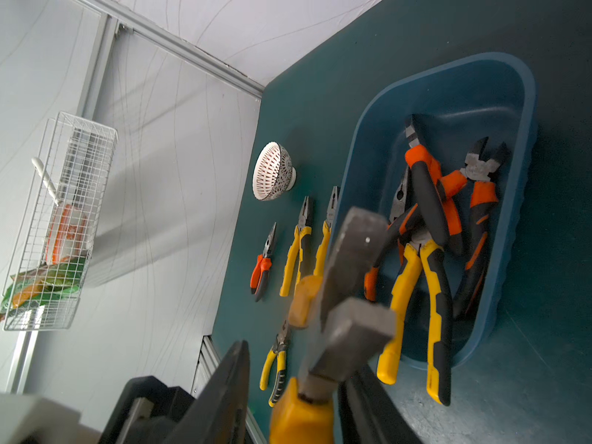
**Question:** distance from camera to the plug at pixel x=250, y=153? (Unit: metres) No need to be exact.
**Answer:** There isn't a plug in this view.

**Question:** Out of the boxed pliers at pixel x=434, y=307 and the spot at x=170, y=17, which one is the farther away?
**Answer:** the spot at x=170, y=17

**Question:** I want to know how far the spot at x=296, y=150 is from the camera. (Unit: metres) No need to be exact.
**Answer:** 0.53 metres

